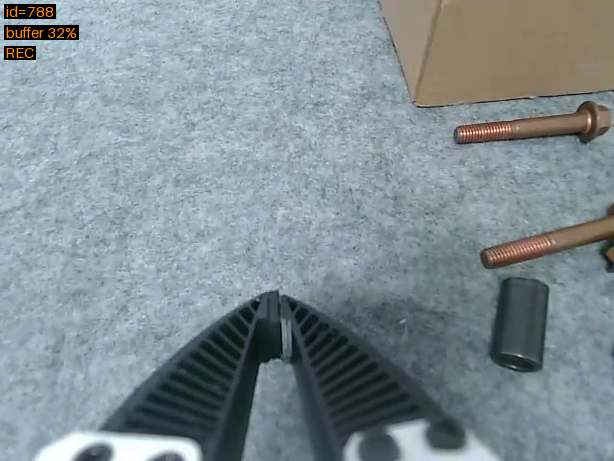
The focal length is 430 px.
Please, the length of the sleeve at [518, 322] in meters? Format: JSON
{"result_m": 0.036}

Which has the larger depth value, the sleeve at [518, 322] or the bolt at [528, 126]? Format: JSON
{"result": "bolt"}

